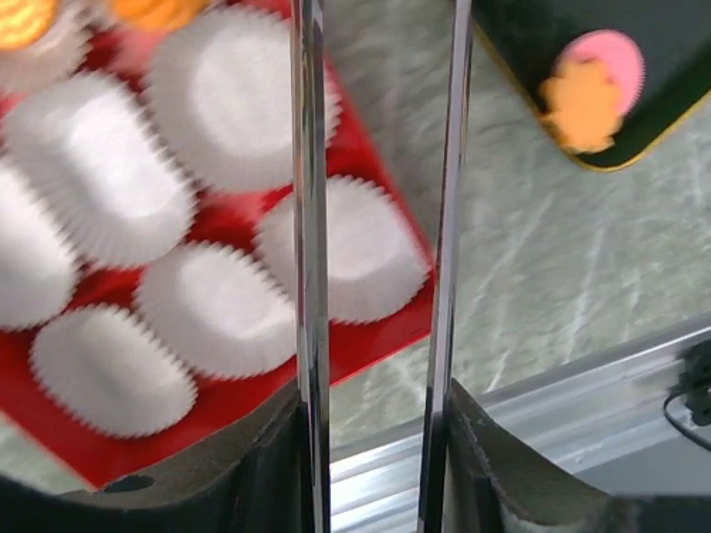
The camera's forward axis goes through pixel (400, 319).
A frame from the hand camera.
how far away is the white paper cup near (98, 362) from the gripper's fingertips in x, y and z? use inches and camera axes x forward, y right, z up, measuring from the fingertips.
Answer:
(5.7, -6.1, -0.2)
